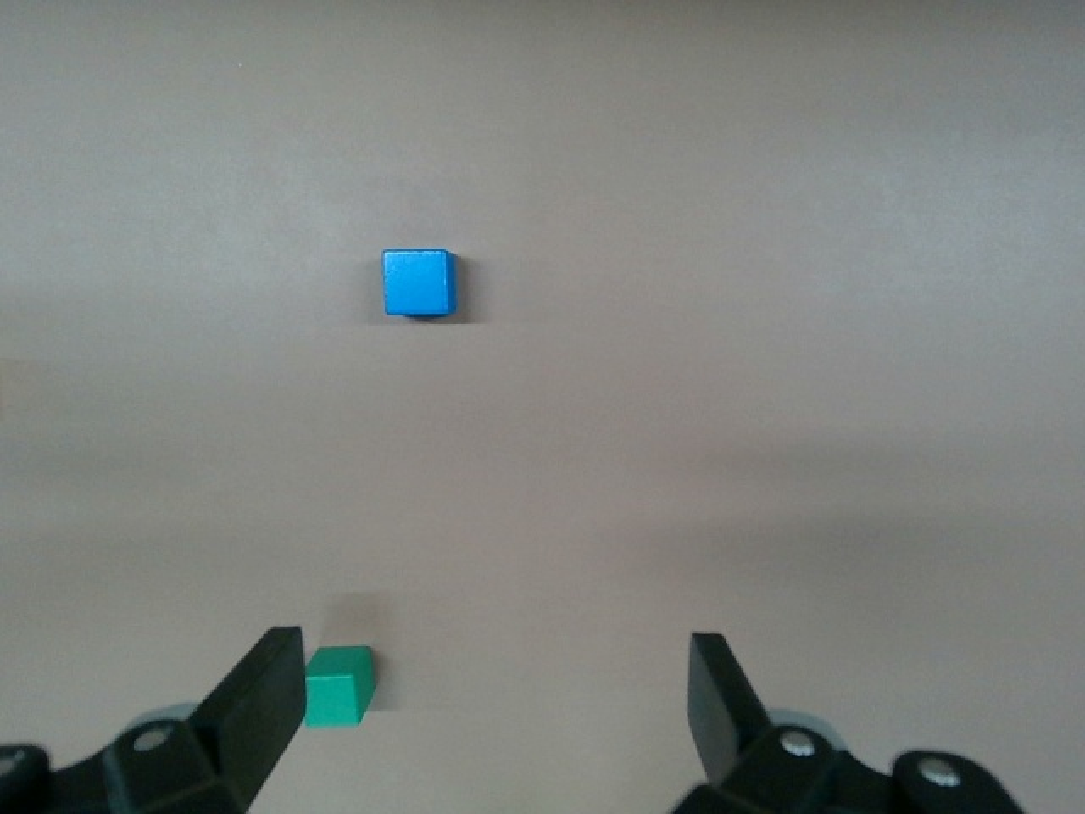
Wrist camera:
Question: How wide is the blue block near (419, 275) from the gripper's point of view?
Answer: 5.5 centimeters.

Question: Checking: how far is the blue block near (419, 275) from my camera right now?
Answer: 50.8 centimeters.

